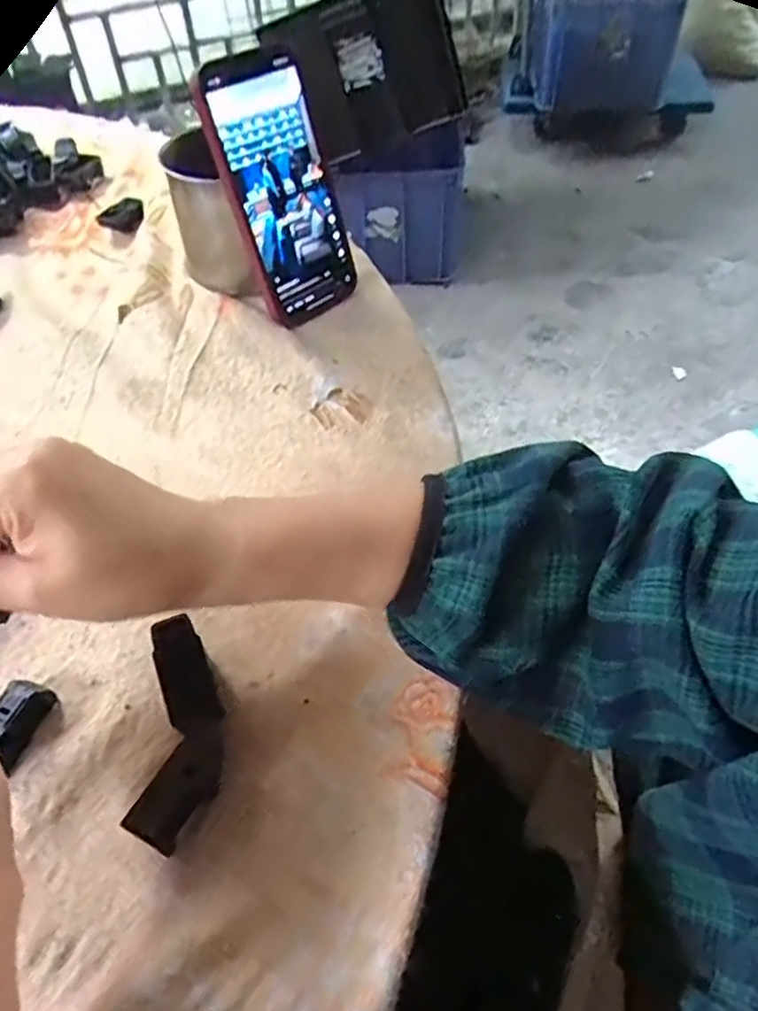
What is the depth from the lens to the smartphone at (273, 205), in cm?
44.2
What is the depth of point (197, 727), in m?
0.275
